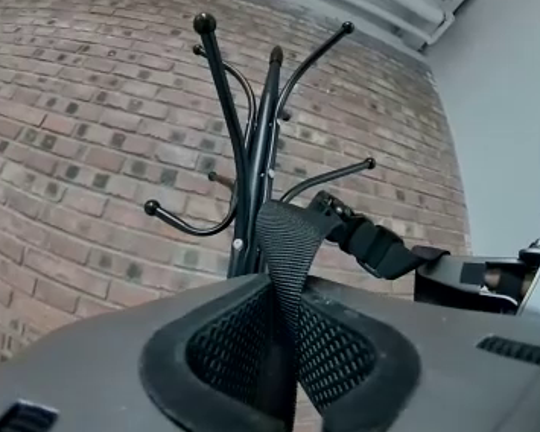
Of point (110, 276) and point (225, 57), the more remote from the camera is point (225, 57).
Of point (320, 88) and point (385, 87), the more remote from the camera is point (385, 87).
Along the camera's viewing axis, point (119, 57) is 21.3 inches out.
